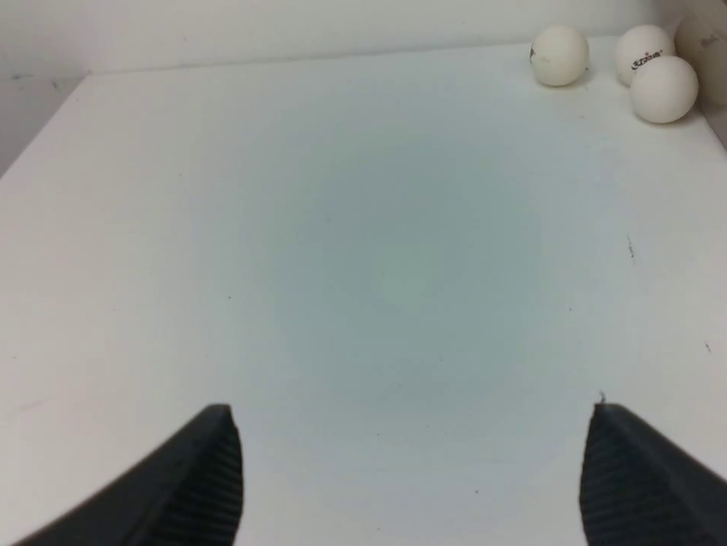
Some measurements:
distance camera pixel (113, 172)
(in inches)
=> 17.7 in
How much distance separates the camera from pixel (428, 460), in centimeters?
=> 26.0 cm
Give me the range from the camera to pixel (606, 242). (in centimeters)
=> 34.7 cm
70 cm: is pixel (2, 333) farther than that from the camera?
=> no
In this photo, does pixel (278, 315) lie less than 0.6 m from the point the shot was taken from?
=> yes
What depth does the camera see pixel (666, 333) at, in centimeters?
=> 29.6 cm
